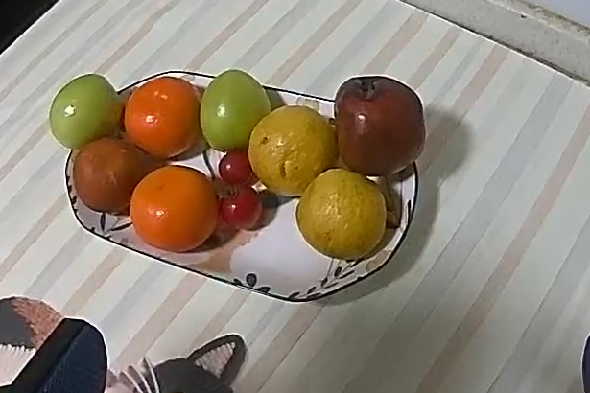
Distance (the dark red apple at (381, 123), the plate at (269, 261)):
12.5cm
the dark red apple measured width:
5.6cm
